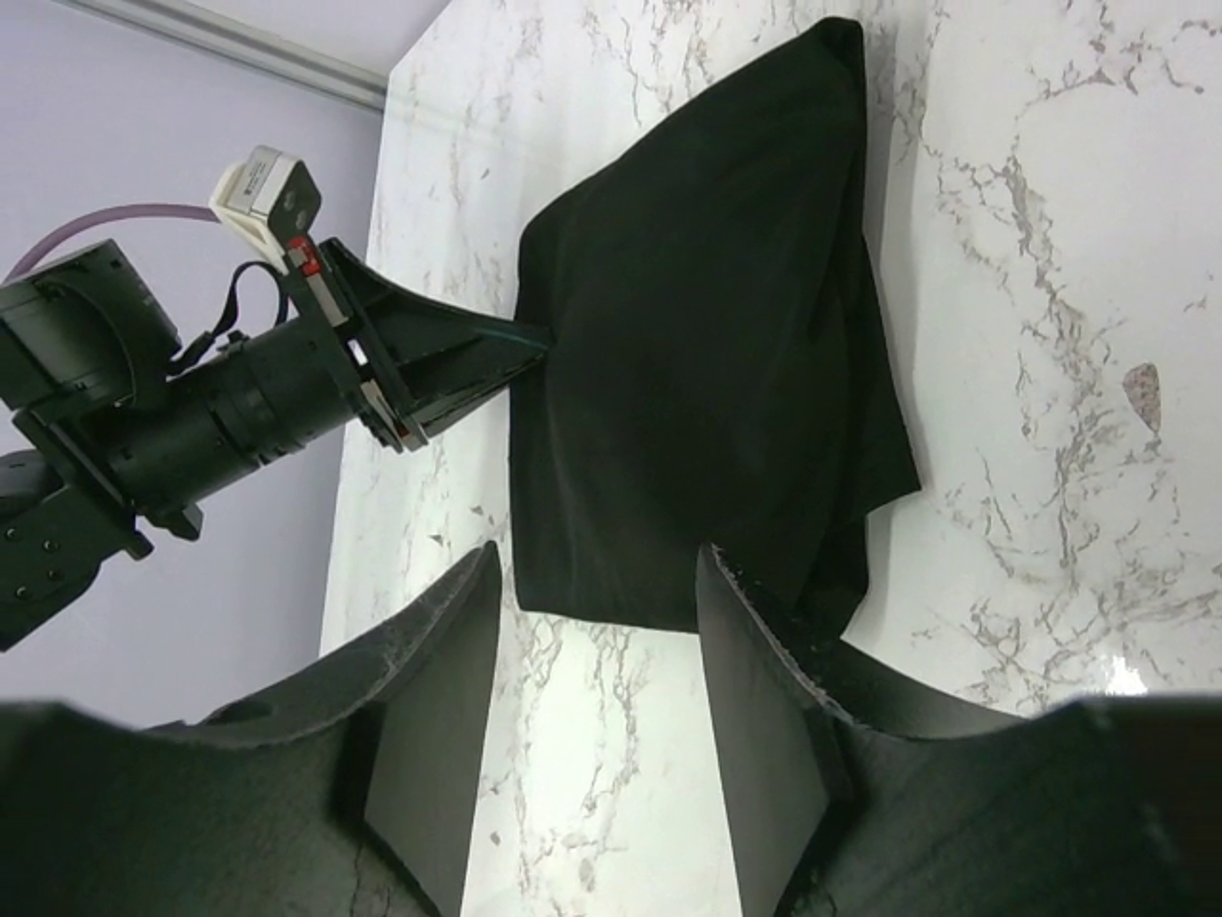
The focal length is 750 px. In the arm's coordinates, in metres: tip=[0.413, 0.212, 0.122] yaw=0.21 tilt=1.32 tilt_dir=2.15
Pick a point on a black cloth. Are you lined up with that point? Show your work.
Black cloth: at (711, 402)
Where the gripper would land, going straight down: (915, 589)
Error right in the picture ~ -0.055 m
Error up in the picture ~ 0.067 m
Picture right, in the arm's axes = (cos(yaw), sin(yaw)) = (cos(0.21), sin(0.21)) = (0.978, 0.208)
Picture up, in the arm's axes = (-sin(yaw), cos(yaw)) = (-0.208, 0.978)
Move = error right * picture right + error up * picture up = -0.055 * (0.978, 0.208) + 0.067 * (-0.208, 0.978) = (-0.068, 0.054) m
Goal = tip + move = (0.413, 0.212) + (-0.068, 0.054) = (0.345, 0.266) m
Distance to move = sqrt((-0.068)**2 + 0.054**2) = 0.087 m
Lined up (within 0.02 m)? 0.087 >= 0.02, so no
